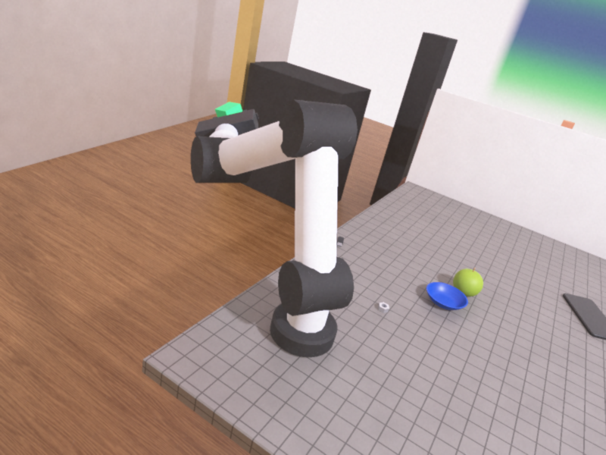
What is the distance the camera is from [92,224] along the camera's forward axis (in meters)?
2.344

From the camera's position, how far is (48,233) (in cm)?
219.8

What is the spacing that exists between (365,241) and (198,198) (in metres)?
1.918

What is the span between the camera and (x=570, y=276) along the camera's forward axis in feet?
3.978

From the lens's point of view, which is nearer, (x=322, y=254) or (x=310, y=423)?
(x=310, y=423)

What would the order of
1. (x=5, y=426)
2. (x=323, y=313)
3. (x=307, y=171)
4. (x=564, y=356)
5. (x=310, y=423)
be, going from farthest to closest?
(x=5, y=426) > (x=564, y=356) > (x=323, y=313) > (x=307, y=171) > (x=310, y=423)

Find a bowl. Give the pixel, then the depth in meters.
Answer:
[446,296], 0.985 meters

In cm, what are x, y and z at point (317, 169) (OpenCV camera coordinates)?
(2.2, -8.7, 68.1)

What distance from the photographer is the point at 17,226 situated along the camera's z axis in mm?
2193

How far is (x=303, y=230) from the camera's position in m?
0.697

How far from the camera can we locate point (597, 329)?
989mm

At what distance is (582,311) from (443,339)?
1.390 feet

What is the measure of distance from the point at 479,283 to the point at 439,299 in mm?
96

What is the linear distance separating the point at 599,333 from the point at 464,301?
309mm

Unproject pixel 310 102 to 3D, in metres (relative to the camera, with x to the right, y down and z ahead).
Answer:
(0.012, -0.187, 0.679)

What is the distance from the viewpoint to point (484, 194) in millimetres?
1508

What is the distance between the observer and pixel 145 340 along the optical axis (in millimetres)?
1727

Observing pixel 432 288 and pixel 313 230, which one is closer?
pixel 313 230

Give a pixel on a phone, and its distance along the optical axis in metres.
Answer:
(588, 315), 1.035 metres
